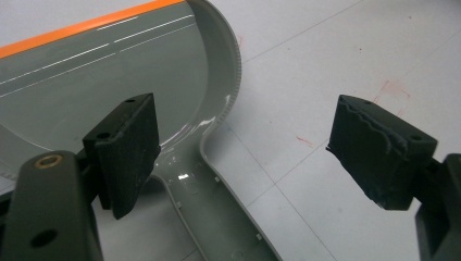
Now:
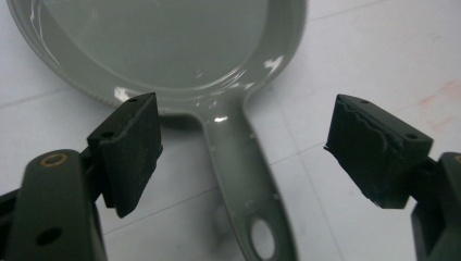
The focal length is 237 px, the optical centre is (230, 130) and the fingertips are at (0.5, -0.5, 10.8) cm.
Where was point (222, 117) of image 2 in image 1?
[183, 174]
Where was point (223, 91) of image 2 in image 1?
[180, 144]
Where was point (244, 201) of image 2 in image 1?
[229, 252]
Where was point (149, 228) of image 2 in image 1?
out of view
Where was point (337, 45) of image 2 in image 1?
[279, 74]
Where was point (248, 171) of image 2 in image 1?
[223, 218]
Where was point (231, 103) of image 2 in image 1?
[189, 154]
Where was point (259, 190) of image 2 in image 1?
[242, 236]
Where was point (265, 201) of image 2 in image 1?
[251, 245]
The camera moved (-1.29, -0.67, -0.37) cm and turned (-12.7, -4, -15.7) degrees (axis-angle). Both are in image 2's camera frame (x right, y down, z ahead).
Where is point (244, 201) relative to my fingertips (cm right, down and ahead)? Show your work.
Match in image 1: (229, 252)
Lens distortion: small
Corrected for the turn = (229, 252) rotated by (12.7, 4, 15.7) degrees = (221, 190)
Shift in x = 221 - 244 = -23 px
Pixels from centre = 221 - 230 = -9 px
Depth = (focal length · move right - pixels from centre · move ahead) / shift = (237 · (-1.29) - (-9) · (-0.37)) / (-23) = (-305.73 - 3.33) / (-23) = -309.06 / (-23) = 13.4 cm
Right of the camera = (x - centre x) · depth / focal length = (244 - 230) · 13.4 / 237 = 0.8 cm
Down from the camera = (y - centre y) · depth / focal length = (201 - 130) · 13.4 / 237 = 4.0 cm
From the fingertips = (right, down, depth) - fingertips = (0.8, 4.0, 13.4) - (0.5, -0.5, 10.8) = (0.3, 4.5, 2.6) cm
Would the fingertips close on that exact spot? no
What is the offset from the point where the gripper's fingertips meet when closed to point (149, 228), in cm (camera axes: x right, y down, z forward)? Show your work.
Match in image 1: out of view, so can't triangulate
Depth by eye ≈ 14.1 cm
Right of the camera = (x - centre x) · depth / focal length = (149 - 230) · 14.1 / 237 = -4.8 cm
Down from the camera = (y - centre y) · depth / focal length = (228 - 130) · 14.1 / 237 = 5.8 cm
From the fingertips = (right, down, depth) - fingertips = (-4.8, 5.8, 14.1) - (0.5, -0.5, 10.8) = (-5.3, 6.3, 3.3) cm
Would the fingertips close on that exact spot? no
